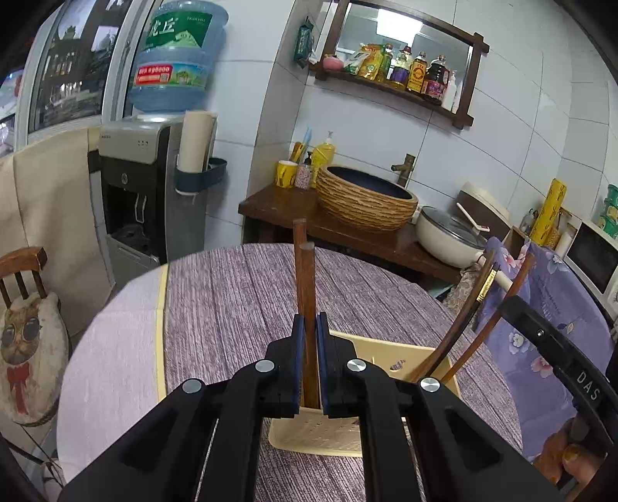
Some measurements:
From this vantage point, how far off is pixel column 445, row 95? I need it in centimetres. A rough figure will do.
roughly 70 cm
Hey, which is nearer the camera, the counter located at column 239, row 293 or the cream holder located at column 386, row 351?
the cream holder
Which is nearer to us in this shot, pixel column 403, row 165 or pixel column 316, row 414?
pixel column 316, row 414
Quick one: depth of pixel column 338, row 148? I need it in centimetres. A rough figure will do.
roughly 101 cm
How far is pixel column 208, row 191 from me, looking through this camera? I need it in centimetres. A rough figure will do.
roughly 80 cm
